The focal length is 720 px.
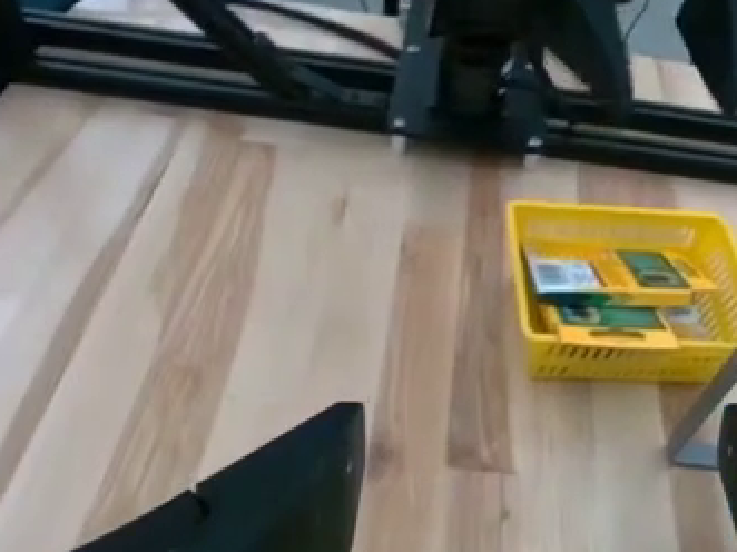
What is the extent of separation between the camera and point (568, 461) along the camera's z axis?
401 millimetres

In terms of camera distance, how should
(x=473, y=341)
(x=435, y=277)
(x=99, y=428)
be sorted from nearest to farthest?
(x=99, y=428), (x=473, y=341), (x=435, y=277)

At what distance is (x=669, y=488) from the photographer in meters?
0.390

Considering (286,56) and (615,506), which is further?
(286,56)

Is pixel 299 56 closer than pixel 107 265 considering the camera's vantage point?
No

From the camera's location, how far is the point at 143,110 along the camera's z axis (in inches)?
23.63

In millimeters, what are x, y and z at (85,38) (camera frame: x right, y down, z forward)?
(-223, -190, 630)

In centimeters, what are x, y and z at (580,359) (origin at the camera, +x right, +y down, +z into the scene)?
(12.5, 4.9, 41.1)

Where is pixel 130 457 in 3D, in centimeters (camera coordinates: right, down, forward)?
(-12.4, 9.7, 40.2)

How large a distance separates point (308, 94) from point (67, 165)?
0.180 meters

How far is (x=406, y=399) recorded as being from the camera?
1.403ft

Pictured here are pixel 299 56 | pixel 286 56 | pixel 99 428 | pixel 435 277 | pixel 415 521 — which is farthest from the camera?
pixel 299 56

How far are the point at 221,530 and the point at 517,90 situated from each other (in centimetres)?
56.4

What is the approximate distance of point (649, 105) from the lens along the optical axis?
60.8cm

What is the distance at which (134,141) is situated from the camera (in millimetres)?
575

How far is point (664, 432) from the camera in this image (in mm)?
414

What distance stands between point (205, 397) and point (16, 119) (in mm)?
296

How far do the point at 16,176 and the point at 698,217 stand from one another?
469mm

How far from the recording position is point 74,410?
1.382 ft

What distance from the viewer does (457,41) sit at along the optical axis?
0.536m

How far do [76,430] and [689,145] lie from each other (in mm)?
497

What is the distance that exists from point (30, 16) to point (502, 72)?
37.7 centimetres

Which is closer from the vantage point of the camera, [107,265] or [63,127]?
[107,265]
